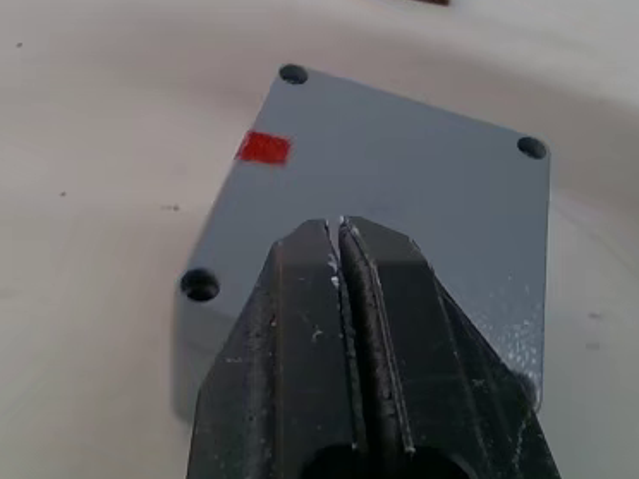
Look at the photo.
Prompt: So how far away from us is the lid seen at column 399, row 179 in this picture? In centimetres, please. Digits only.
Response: 15.4

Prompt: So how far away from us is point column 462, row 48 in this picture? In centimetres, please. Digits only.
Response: 28.3

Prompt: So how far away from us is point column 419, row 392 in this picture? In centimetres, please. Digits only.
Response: 6.4

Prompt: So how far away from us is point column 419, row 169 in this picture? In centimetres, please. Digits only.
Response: 15.7

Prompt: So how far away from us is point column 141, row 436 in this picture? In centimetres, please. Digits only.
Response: 16.2

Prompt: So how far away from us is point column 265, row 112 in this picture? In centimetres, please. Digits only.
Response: 15.8

